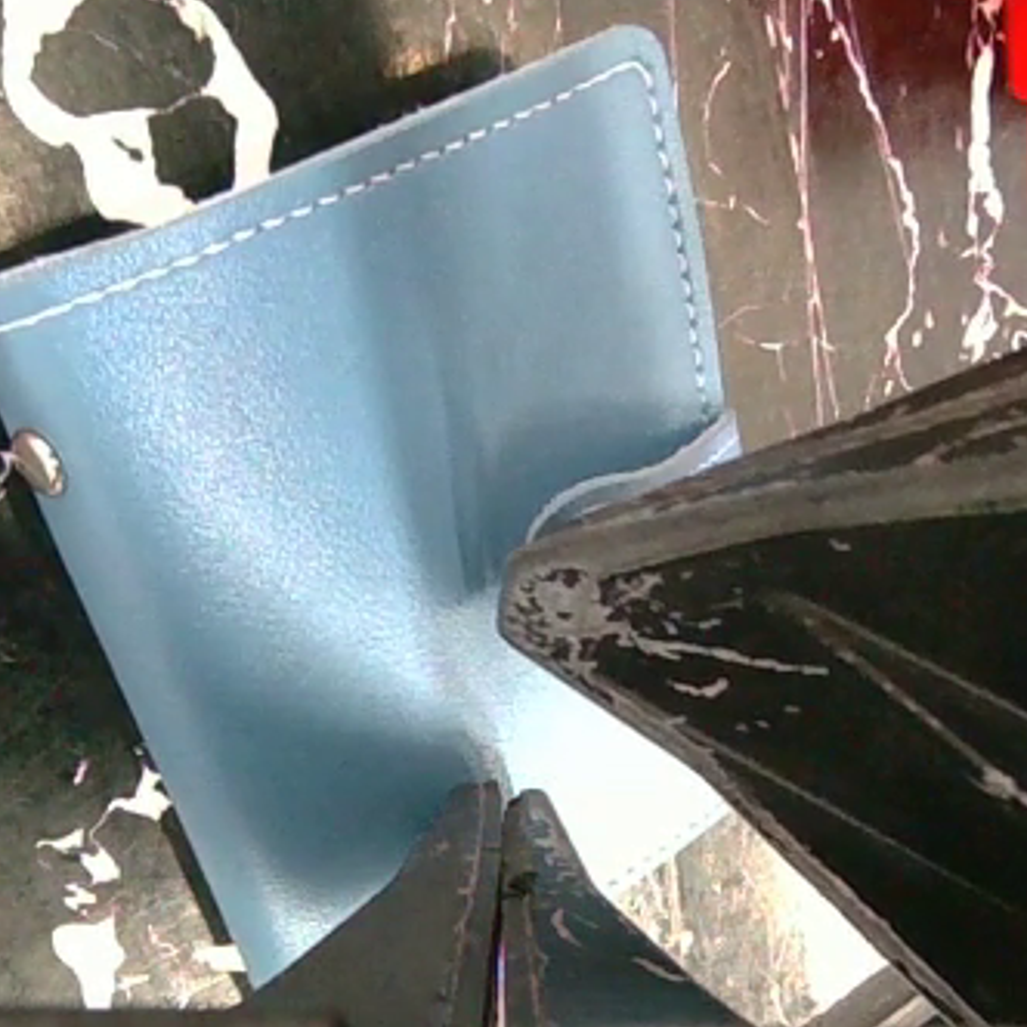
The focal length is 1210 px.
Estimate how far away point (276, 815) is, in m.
0.134
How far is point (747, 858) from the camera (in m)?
0.206
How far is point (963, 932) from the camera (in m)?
0.112
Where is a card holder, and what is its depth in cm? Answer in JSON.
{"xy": [354, 465], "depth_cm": 12.3}
